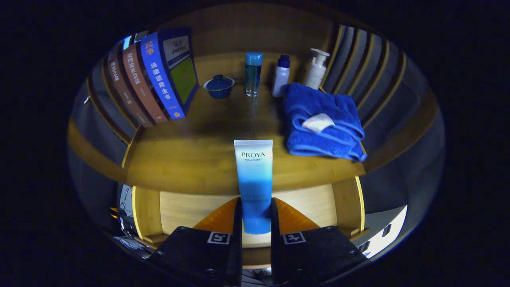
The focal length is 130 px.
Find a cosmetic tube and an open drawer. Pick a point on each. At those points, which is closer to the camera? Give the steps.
Cosmetic tube: pixel (254, 179), depth: about 11.6 cm
Open drawer: pixel (199, 207), depth: about 26.6 cm
Comparison: 11.6 < 26.6
Closer: cosmetic tube
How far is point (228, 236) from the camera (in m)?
0.06
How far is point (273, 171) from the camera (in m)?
0.21
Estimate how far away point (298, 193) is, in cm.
29.9
